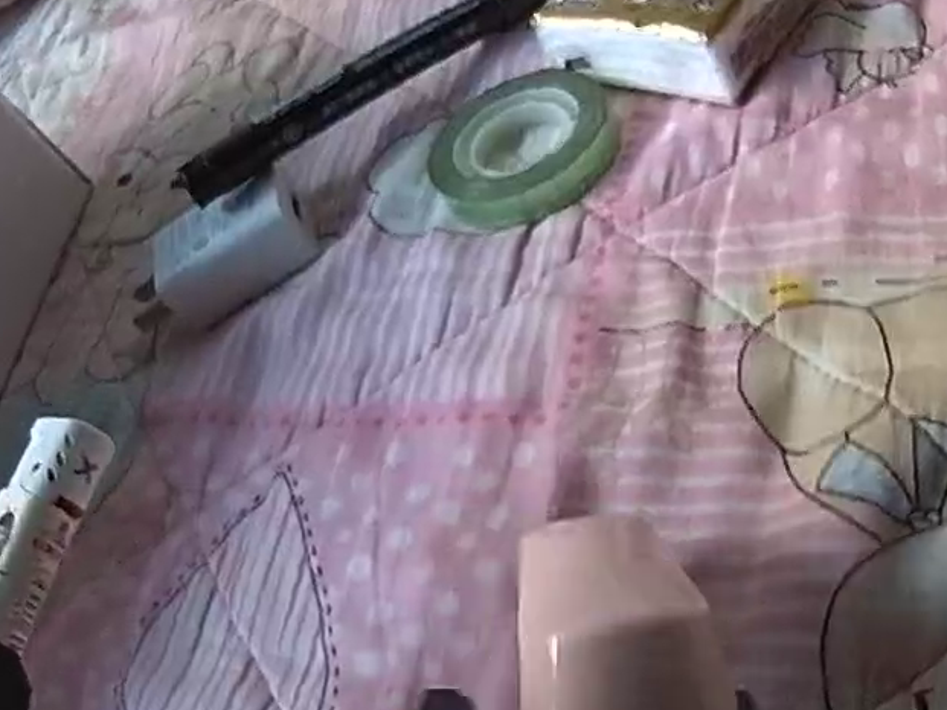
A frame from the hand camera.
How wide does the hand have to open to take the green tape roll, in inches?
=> ~1.8 inches
